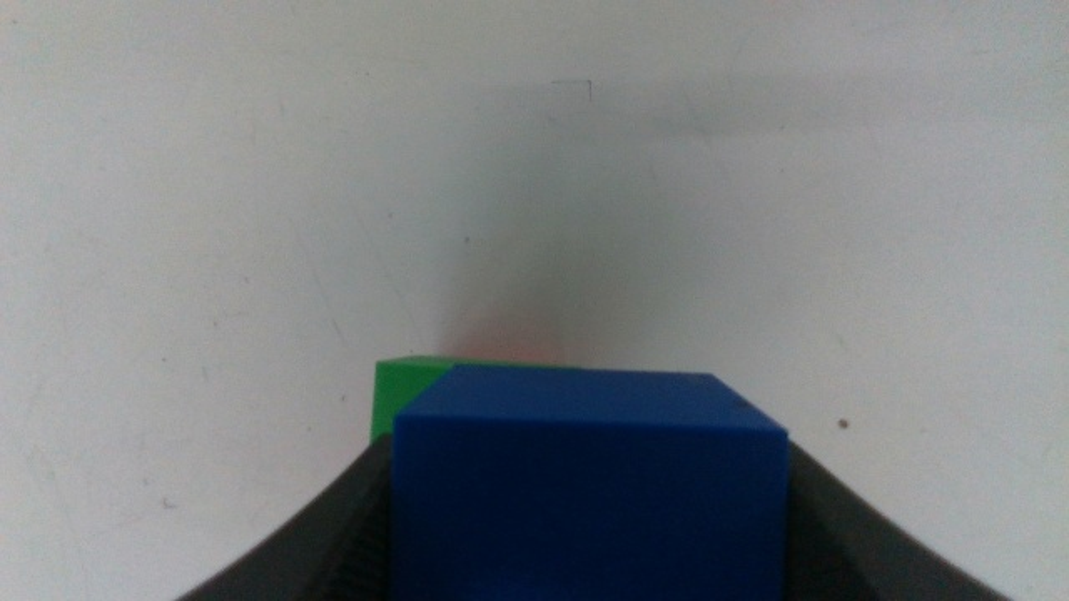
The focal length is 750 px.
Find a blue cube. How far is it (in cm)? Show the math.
Pixel: (592, 481)
Edges: (393, 483), (785, 483)
Apparent size = 785 - 393 = 392 px
Real size ≈ 5.2 cm
Depth = focal length × real size / apparent size = 750 × 5.2 / 392 = 9.9 cm
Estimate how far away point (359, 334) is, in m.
0.27
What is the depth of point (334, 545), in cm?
8.6
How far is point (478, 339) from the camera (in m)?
0.27
